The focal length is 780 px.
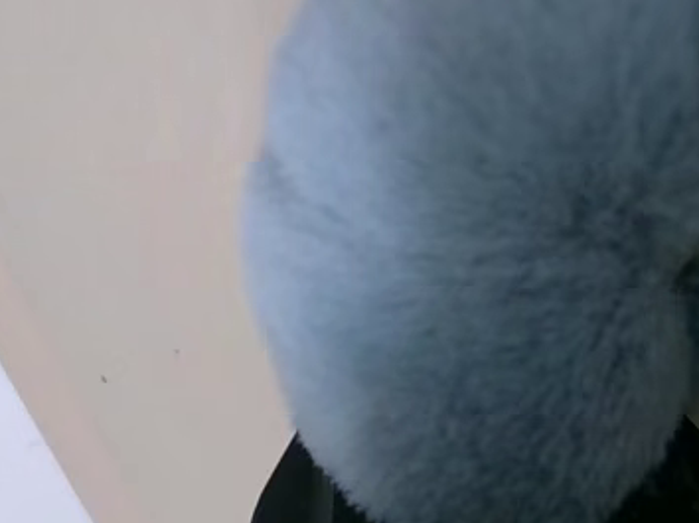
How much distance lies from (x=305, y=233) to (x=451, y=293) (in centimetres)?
1.3

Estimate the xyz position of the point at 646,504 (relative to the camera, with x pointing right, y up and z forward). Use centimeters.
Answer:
(2.3, -1.9, 6.0)

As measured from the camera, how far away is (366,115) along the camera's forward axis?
5.8 cm

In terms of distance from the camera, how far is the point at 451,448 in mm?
60

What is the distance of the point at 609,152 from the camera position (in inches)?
2.30

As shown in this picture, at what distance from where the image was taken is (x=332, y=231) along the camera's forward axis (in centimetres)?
6.1

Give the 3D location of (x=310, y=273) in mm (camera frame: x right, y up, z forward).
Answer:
(-3, -1, 61)

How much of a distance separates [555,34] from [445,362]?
1.02 inches

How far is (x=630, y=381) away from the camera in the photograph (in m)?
0.060

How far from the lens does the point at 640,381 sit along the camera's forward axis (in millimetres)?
60

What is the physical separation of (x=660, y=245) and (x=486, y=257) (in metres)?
0.014

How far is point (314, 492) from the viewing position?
0.061 metres

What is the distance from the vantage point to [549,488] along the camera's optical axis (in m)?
0.061

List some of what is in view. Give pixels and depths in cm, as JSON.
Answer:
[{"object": "fluffy pale-blue pompom", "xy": [510, 220], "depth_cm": 5.7}]
